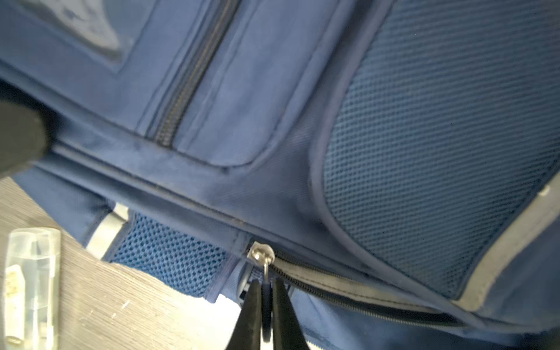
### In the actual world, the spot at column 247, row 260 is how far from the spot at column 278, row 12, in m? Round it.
0.11 metres

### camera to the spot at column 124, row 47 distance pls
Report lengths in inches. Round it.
3 inches

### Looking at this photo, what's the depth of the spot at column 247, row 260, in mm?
110 millimetres

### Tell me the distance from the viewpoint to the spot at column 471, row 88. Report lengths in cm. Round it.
7 centimetres

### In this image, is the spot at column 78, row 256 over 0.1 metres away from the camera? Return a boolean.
True

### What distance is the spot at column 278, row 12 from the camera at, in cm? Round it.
7 centimetres

